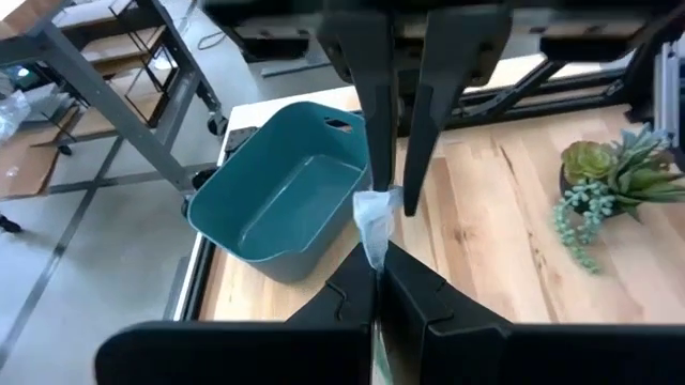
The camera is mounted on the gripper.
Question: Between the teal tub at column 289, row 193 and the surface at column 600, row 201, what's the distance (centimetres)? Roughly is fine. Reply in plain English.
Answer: approx 47 centimeters

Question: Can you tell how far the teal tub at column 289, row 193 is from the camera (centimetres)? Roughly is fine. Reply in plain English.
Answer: About 64 centimeters.

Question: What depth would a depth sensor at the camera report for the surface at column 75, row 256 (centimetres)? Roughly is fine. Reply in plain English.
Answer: 181 centimeters from the camera.

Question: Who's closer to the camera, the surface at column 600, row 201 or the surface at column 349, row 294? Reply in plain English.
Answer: the surface at column 349, row 294

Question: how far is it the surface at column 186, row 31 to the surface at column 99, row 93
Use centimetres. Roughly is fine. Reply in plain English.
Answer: Around 247 centimeters, point to point.

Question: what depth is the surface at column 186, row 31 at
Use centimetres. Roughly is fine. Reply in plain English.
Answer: I'd say 325 centimeters.

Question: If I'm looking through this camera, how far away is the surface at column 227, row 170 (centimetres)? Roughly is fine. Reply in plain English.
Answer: Close to 55 centimeters.

